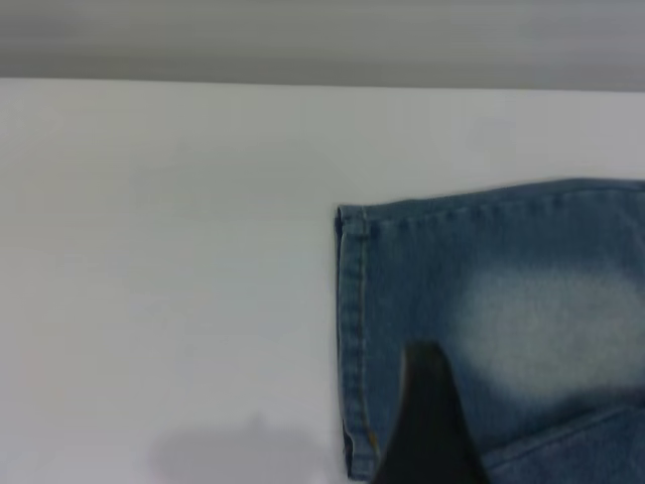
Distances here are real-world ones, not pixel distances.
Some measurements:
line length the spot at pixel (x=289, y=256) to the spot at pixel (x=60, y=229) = 6.3 in.
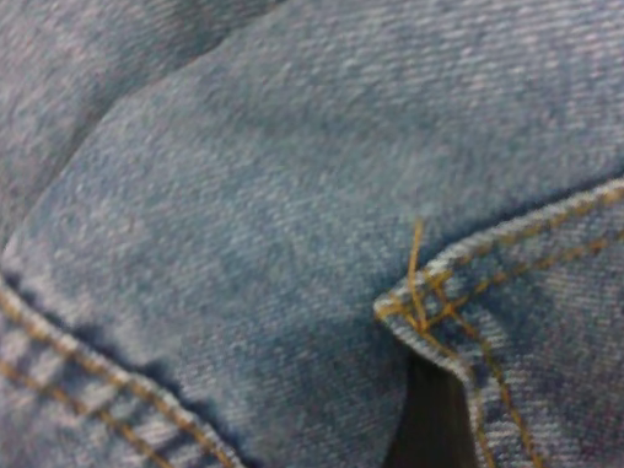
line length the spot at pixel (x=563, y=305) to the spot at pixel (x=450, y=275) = 0.7 in.
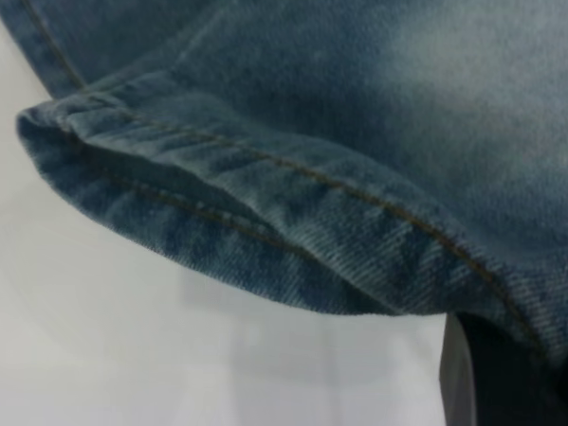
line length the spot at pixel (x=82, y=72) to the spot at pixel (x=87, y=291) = 4.2 in.
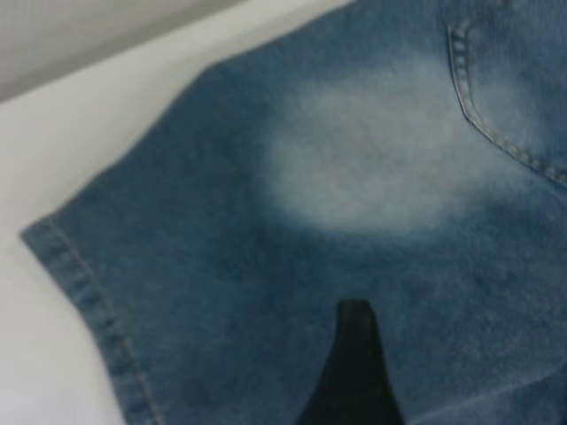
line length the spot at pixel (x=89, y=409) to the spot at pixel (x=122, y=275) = 2.8 in.
